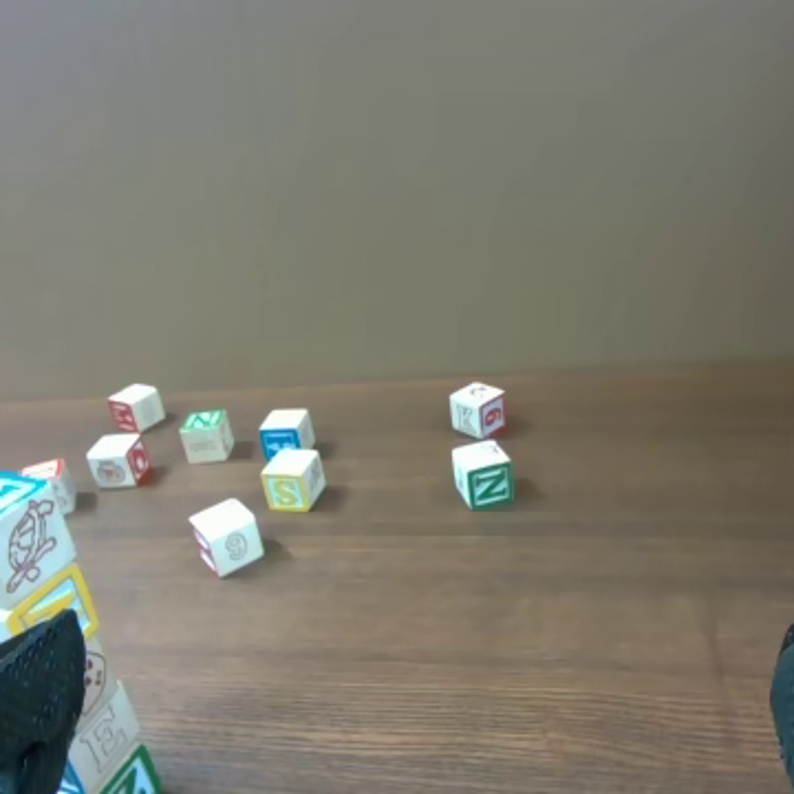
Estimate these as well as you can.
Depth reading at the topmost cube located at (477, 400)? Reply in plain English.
The topmost cube located at (477, 400) appears at a camera distance of 53.2cm.
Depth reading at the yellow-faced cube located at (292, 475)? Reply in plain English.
The yellow-faced cube located at (292, 475) appears at a camera distance of 46.4cm.
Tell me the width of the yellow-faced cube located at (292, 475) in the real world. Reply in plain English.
For the yellow-faced cube located at (292, 475), the width is 4.0cm.
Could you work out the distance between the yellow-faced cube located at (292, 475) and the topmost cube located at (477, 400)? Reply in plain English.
Going straight from the yellow-faced cube located at (292, 475) to the topmost cube located at (477, 400) covers 15.0cm.
